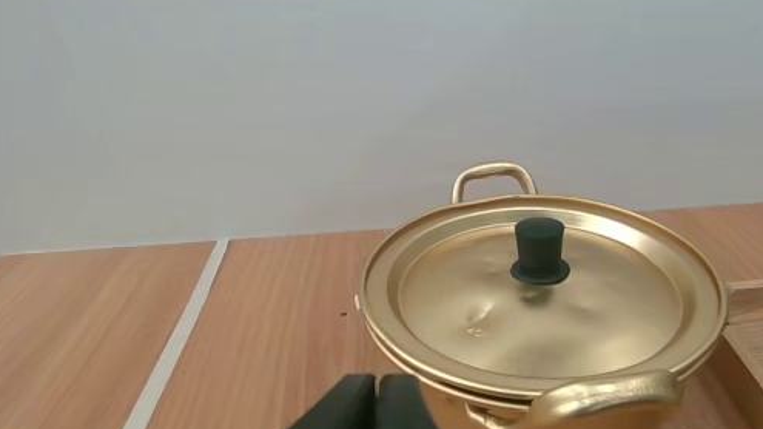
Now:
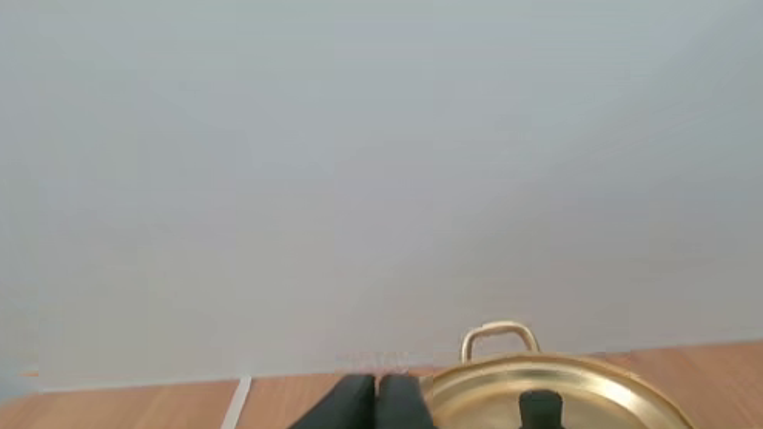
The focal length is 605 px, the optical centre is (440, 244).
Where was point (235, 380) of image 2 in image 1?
[211, 242]
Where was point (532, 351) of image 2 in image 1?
[529, 193]
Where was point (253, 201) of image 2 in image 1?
[220, 37]
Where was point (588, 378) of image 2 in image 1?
[591, 219]
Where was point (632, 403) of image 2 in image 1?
[640, 242]
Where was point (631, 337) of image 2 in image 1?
[634, 197]
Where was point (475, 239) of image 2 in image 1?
[468, 85]
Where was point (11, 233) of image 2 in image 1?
out of view
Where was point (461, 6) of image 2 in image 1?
out of view
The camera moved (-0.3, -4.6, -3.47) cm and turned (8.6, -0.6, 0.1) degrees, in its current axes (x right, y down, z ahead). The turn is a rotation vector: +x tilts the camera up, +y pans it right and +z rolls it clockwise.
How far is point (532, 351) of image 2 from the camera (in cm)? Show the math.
In image 1: (529, 193)
Lens distortion: small
With the camera's turn undone = (529, 193) rotated by (-8.6, 0.6, -0.1) degrees = (535, 284)
Parallax in y = 284 - 351 = -67 px
Pixels from centre = 284 - 244 = 40 px
Depth = (focal length · move down - pixels from centre · move ahead) / parallax = (605 · (-4.6) - 40 · (-3.47)) / (-67) = (-2783 - (-138.8)) / (-67) = -2644.2 / (-67) = 39.5 cm
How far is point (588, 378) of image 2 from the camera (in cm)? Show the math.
In image 1: (591, 219)
Lens distortion: small
With the camera's turn undone = (591, 219) rotated by (-8.6, 0.6, -0.1) degrees = (599, 310)
Parallax in y = 310 - 378 = -68 px
Pixels from centre = 310 - 244 = 66 px
Depth = (focal length · move down - pixels from centre · move ahead) / parallax = (605 · (-4.6) - 66 · (-3.47)) / (-68) = (-2783 - (-229.02)) / (-68) = -2553.98 / (-68) = 37.6 cm
